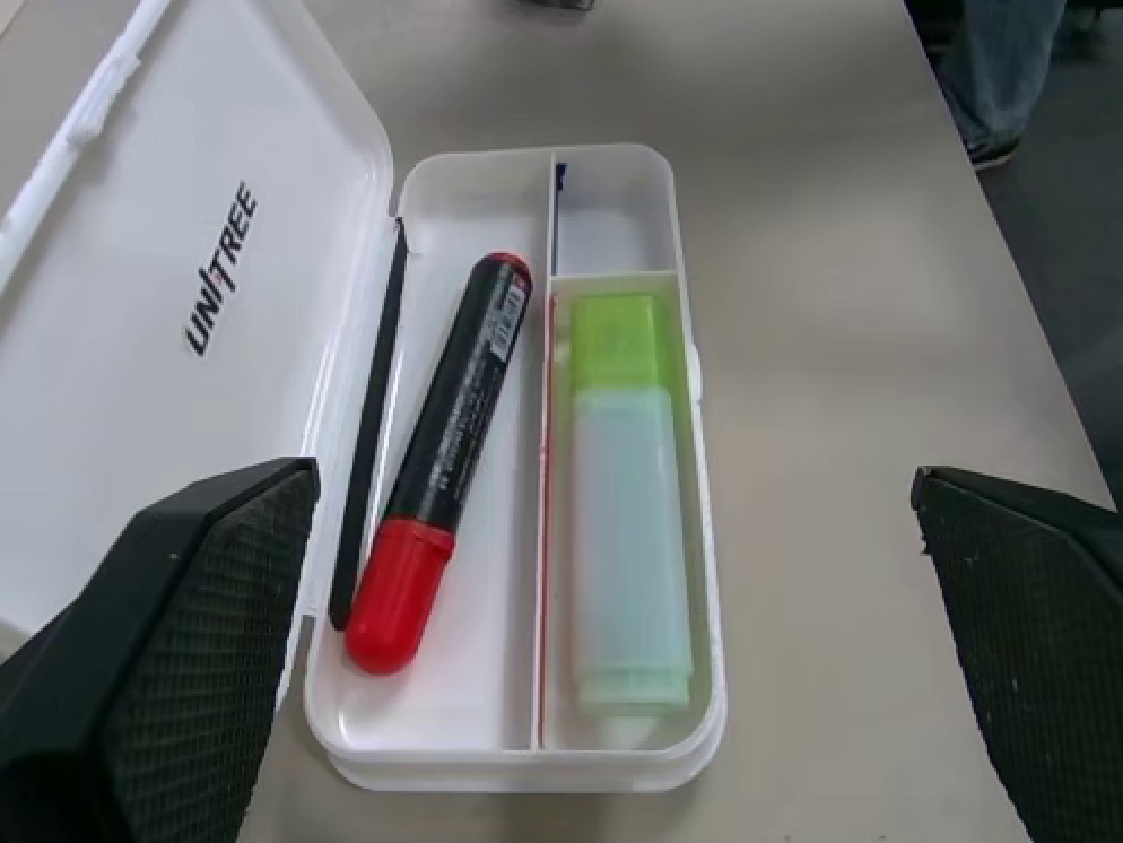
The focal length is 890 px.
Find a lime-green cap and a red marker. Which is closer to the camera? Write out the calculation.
Lime-green cap: pixel (617, 331), depth ≈ 23.3 cm
Red marker: pixel (412, 548), depth ≈ 20.0 cm
Comparison: 20.0 < 23.3
Answer: red marker
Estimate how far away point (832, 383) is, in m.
0.239
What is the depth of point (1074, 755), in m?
0.072
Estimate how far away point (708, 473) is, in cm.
22.5
